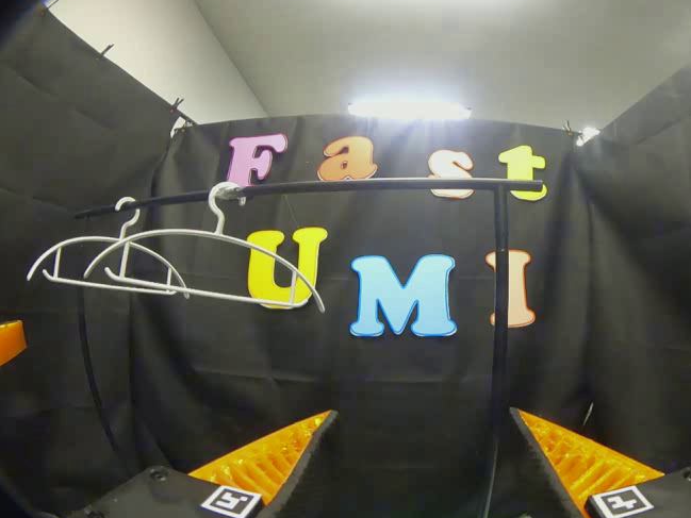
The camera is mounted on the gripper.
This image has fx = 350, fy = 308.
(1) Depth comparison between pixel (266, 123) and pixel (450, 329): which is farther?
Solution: pixel (266, 123)
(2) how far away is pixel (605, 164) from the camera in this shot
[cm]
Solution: 87.6
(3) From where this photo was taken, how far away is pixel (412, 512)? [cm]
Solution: 83.6
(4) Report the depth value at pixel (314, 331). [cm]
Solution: 104.5
